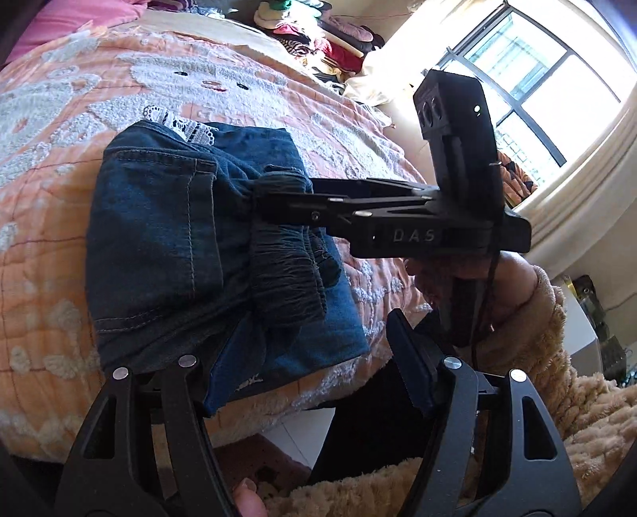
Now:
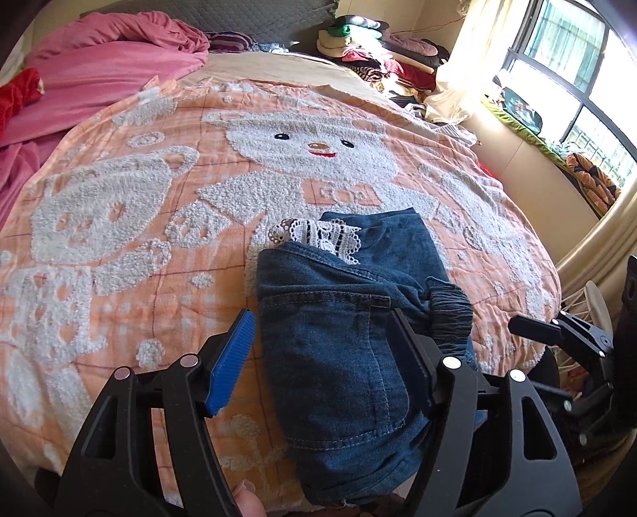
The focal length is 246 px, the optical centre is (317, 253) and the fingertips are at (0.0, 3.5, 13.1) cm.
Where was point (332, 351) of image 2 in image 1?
[143, 210]
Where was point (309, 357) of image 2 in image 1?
[116, 212]
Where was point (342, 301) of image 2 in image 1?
[165, 163]
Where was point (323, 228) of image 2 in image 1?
[179, 120]
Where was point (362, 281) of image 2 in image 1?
[194, 150]
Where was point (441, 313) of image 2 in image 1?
[266, 185]
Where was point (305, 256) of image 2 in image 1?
[150, 128]
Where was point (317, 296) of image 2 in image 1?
[142, 155]
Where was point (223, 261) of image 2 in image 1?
[88, 156]
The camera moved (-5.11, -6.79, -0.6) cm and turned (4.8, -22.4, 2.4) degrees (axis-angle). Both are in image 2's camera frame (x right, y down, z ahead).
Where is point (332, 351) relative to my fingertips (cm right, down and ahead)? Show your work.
Match in image 1: (143, 210)
Lens distortion: too large to triangulate
Estimated depth ≈ 13.5 cm
Right of the camera ≈ 0.9 cm
Down from the camera ≈ 5.7 cm
From the fingertips = (right, down, depth) - fingertips = (0.9, 5.7, 13.5) - (0.0, 3.5, 13.1) = (0.9, 2.2, 0.4) cm
Is that point where the fingertips would close? no
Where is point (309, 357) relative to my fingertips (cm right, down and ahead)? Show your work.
Match in image 1: (116, 212)
Lens distortion: too large to triangulate
Estimated depth ≈ 13.2 cm
Right of the camera ≈ -0.5 cm
Down from the camera ≈ 5.9 cm
From the fingertips = (right, down, depth) - fingertips = (-0.5, 5.9, 13.2) - (0.0, 3.5, 13.1) = (-0.5, 2.4, 0.1) cm
Is that point where the fingertips would close? no
